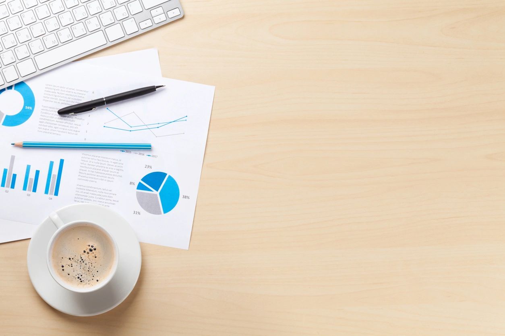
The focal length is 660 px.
If I'm looking through this camera, how far away is the white coffee cup? Use a full sentence.
The white coffee cup is at a depth of 77.5 cm.

If I'm looking through this camera, how far away is the black ballpoint pen? Use a full sentence.
The black ballpoint pen is at a depth of 83.0 cm.

If I'm looking through this camera, how far away is the light blue pencil? Use a full sentence.
The light blue pencil is at a depth of 82.7 cm.

If I'm looking through this camera, how far away is the keyboard key seen at column 71, row 50? Use a full sentence.
The keyboard key seen at column 71, row 50 is at a depth of 82.9 cm.

If I'm looking through this camera, how far away is the white saucer? Use a full sentence.
The white saucer is at a depth of 81.5 cm.

will need to grip the white coffee cup, how wide is it
Use a full sentence.
The estimated width of the white coffee cup is 8.5 cm.

open gripper how much for the black ballpoint pen? Use a full sentence.
Width-wise, the black ballpoint pen comes in at 0.9 cm.

